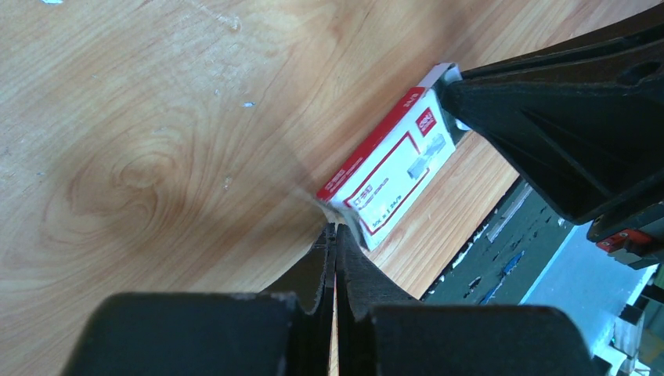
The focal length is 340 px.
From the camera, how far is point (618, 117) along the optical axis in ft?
0.353

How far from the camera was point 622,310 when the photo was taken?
0.578m

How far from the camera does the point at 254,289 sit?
0.459 feet

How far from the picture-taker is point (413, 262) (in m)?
0.198

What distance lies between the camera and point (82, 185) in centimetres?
9.6

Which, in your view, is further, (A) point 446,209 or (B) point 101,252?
(A) point 446,209

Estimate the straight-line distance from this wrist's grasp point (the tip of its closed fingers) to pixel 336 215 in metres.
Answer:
0.007

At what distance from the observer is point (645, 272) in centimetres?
59.7

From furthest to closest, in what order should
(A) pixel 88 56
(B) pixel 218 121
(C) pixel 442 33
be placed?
(C) pixel 442 33
(B) pixel 218 121
(A) pixel 88 56

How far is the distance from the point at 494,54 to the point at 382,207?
0.356 feet

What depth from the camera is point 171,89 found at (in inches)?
3.99

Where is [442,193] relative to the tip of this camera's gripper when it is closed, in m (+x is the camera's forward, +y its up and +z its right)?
(0.044, 0.016, 0.061)

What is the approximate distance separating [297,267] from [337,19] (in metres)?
0.091

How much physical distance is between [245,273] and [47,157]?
0.244 ft

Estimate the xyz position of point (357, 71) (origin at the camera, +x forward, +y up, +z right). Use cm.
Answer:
(13.6, 4.8, 0.8)

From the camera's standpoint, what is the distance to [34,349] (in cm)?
10.1

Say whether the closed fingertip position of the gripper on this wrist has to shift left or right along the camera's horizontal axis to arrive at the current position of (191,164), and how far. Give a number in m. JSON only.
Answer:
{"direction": "left", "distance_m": 0.047}

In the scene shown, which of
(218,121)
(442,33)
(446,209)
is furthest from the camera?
(446,209)

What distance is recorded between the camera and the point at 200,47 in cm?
10.2

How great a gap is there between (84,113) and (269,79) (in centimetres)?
5.5

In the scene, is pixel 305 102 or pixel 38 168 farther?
pixel 305 102

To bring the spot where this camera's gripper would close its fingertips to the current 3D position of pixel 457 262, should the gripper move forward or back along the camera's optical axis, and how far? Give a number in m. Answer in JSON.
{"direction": "forward", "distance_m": 0.074}

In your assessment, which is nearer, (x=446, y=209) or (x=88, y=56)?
(x=88, y=56)

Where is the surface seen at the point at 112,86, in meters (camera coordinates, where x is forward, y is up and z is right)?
(0.093, 0.029, -0.063)

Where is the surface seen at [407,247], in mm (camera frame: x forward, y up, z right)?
(190, -32, 39)

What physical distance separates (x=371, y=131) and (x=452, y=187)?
74mm

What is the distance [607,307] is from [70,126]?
66.6cm
